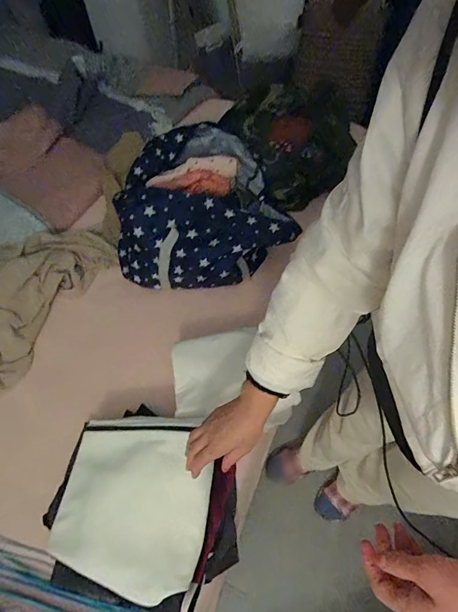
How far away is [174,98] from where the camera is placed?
47.31 inches

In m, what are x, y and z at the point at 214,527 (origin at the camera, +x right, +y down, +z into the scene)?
(-0.025, 0.382, 0.606)

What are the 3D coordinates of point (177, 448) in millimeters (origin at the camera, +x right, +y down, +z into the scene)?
(-91, 251, 618)

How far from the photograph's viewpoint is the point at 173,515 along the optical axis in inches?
22.74

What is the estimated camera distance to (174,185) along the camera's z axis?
2.718 feet

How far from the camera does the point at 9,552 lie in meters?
0.641

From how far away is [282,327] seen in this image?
426 millimetres

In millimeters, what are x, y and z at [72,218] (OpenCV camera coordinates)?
(-518, -290, 1162)

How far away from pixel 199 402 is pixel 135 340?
0.284 m

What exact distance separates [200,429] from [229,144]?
737 millimetres

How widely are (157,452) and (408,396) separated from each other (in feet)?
1.548

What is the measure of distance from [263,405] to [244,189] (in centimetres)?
62.0

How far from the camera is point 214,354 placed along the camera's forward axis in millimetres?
725

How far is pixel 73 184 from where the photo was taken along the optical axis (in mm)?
1064

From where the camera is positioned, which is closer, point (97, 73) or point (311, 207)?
point (311, 207)

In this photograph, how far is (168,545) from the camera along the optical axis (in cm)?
55.9

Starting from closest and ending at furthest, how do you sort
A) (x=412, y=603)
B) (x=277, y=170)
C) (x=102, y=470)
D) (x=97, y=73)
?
1. (x=412, y=603)
2. (x=102, y=470)
3. (x=277, y=170)
4. (x=97, y=73)

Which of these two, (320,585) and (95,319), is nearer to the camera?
(95,319)

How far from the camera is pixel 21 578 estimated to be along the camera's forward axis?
0.617 metres

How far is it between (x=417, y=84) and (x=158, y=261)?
0.657 metres

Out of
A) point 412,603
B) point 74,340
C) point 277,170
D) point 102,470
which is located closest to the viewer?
point 412,603

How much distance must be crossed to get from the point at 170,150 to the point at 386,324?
0.767m

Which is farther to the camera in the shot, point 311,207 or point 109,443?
point 311,207
